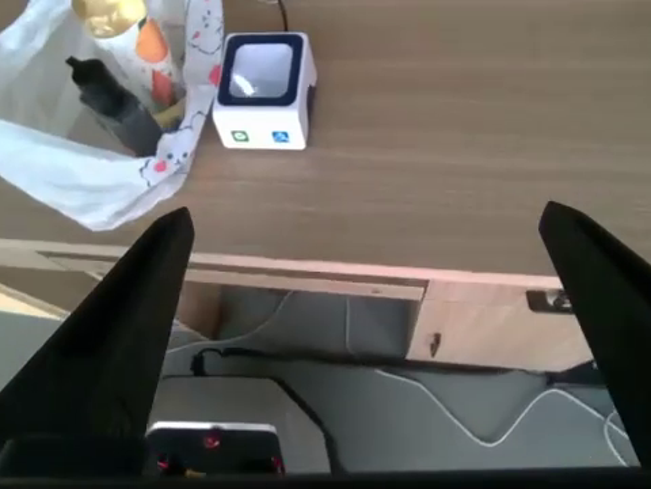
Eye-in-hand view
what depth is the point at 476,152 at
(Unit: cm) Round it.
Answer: 47
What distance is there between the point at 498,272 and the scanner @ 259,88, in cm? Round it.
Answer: 30
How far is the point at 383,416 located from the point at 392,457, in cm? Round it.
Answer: 9
